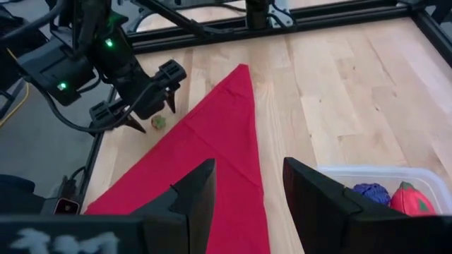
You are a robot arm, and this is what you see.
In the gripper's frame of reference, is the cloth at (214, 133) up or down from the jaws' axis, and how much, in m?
0.109 down
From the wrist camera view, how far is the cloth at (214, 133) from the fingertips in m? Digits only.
0.335
